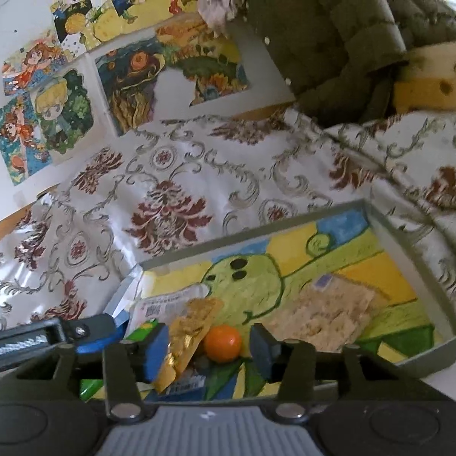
### Which side of the photo is the rice cake on, right or left?
Right.

### To tow the tray near column 409, row 260 further from the centre of the photo, which side of it should the rope be tied to, right or left?
Right.

### If this image were projected onto a thin translucent screen, which side of the rice cake would the small round fruit near column 222, row 343 seem to be on, left or right, to someone standing behind the screen?
Right.

